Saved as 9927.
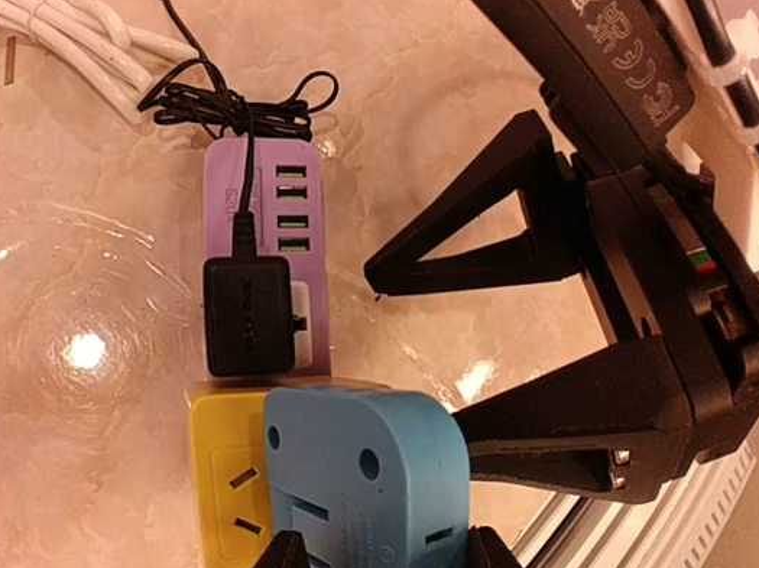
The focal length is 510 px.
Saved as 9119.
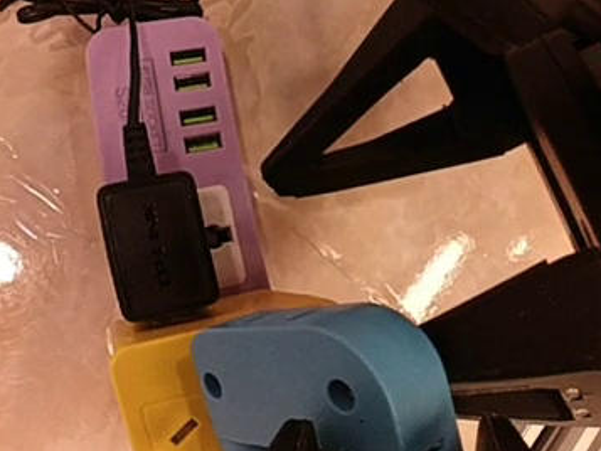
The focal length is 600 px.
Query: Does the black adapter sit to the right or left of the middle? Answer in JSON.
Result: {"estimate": "left"}
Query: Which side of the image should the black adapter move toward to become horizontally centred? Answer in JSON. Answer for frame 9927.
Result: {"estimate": "right"}
